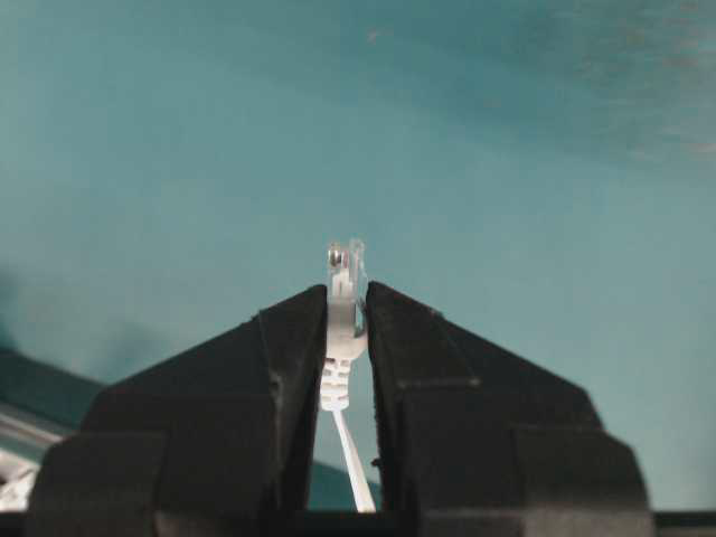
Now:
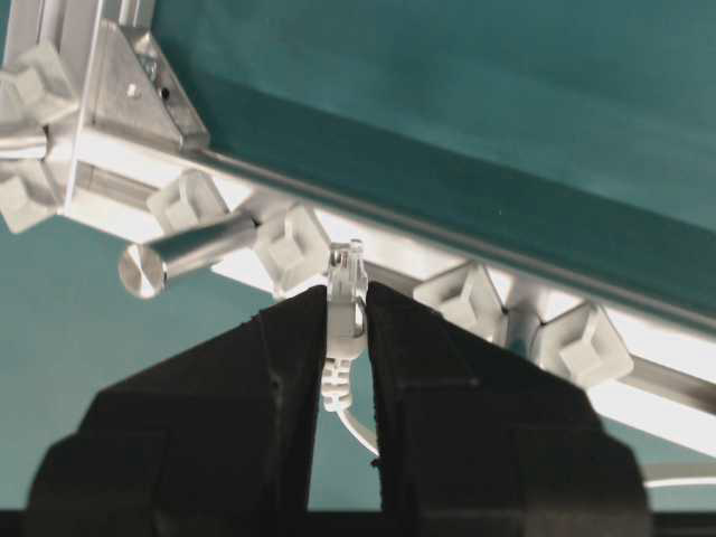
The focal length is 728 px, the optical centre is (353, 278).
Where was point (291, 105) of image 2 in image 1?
[45, 369]
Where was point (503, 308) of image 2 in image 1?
out of view
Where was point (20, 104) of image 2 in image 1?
out of view
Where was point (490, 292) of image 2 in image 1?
out of view
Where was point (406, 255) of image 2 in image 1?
hidden
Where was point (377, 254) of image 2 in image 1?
hidden
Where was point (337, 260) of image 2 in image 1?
moved
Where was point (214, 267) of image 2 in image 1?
out of view
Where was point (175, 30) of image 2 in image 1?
out of view
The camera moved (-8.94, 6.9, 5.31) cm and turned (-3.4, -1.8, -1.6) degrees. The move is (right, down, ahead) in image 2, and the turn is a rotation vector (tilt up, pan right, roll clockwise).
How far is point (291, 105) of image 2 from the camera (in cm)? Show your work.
Match in image 1: (45, 369)
Lens distortion: small
Corrected for the turn = (45, 369) rotated by (3.4, 1.8, 1.6) degrees = (71, 316)
Disparity in x = 71 − 291 = -220 px
Pixels from centre = 71 − 353 = -282 px
Depth = (focal length × move right − pixels from centre × move ahead) ÷ disparity = (728 × (-8.94) − (-282) × 5.31) ÷ (-220) = (-6508.32 − (-1497.42)) ÷ (-220) = -5010.9 ÷ (-220) = 22.8 cm
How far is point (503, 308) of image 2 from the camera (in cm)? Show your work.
Match in image 1: out of view, so can't triangulate
Depth by eye ≈ 19.3 cm
